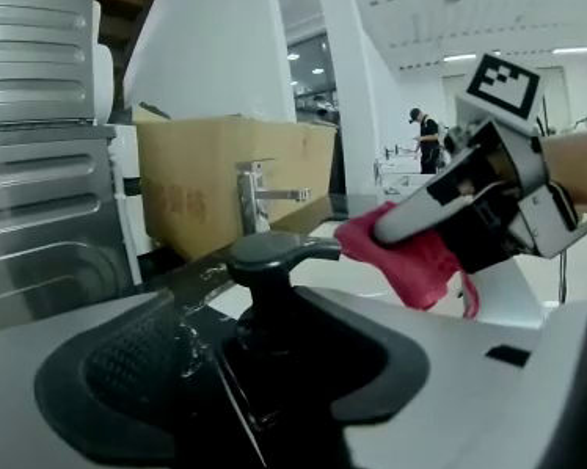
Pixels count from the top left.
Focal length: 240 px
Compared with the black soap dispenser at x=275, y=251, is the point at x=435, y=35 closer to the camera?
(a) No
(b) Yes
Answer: (a)
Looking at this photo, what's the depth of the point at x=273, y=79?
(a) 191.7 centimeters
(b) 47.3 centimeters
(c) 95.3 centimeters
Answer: (c)
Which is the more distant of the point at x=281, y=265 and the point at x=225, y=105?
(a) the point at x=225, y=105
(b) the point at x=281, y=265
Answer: (a)
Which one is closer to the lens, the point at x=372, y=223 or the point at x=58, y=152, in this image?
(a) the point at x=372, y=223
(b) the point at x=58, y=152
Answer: (a)
